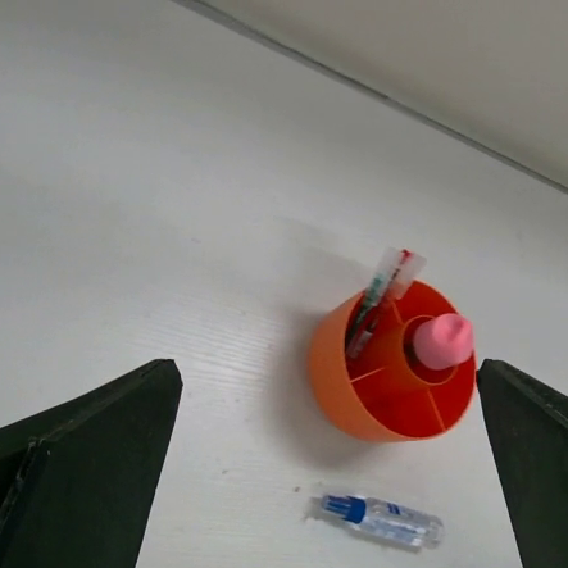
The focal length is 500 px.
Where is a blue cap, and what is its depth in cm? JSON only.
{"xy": [349, 507], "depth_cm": 45.8}
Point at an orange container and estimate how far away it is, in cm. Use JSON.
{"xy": [380, 398], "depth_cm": 47.3}
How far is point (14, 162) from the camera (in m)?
0.419
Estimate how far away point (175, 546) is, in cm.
40.0
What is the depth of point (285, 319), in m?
0.502
